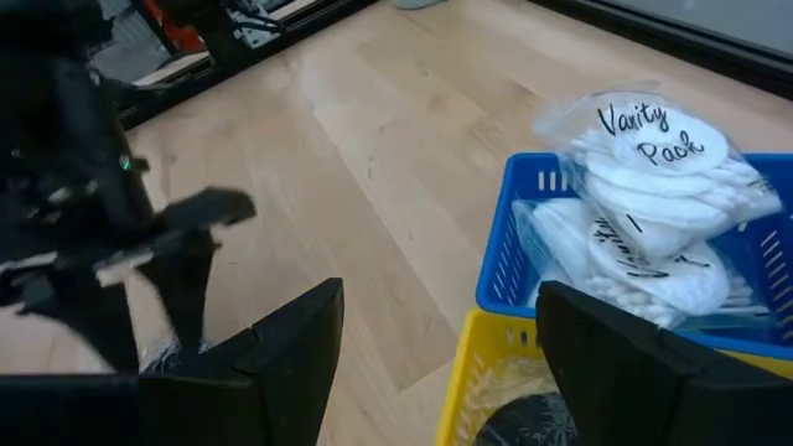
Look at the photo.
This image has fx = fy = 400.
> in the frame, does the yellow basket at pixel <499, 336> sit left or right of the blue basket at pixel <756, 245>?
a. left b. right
a.
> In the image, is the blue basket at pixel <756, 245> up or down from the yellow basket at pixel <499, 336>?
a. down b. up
b.
